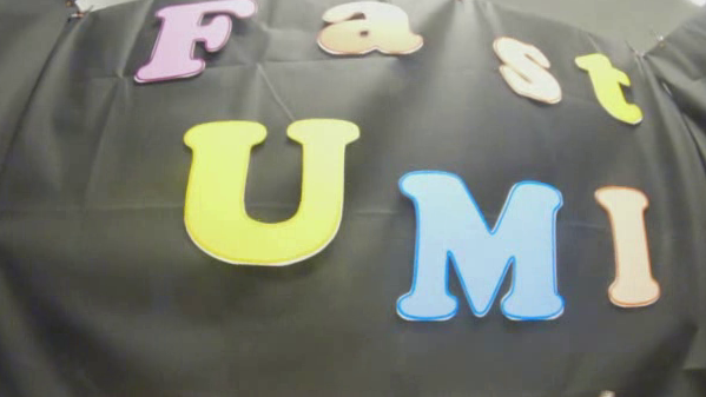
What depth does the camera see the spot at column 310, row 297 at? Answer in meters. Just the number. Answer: 0.661
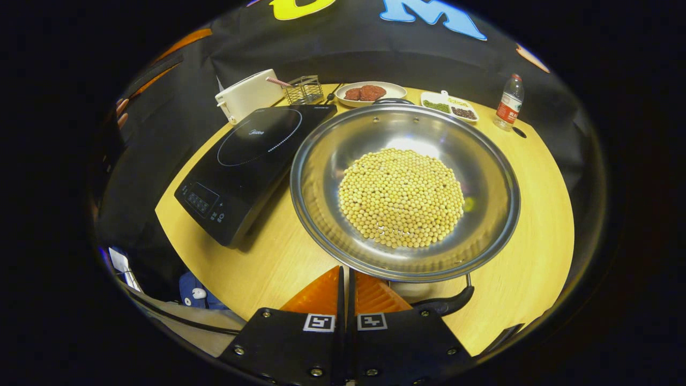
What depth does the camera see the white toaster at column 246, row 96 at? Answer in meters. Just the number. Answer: 0.375
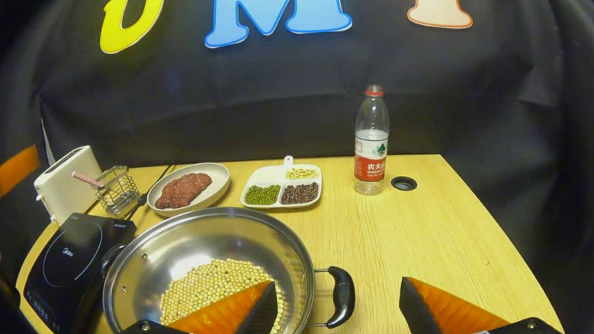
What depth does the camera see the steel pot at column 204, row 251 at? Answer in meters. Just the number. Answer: 0.330
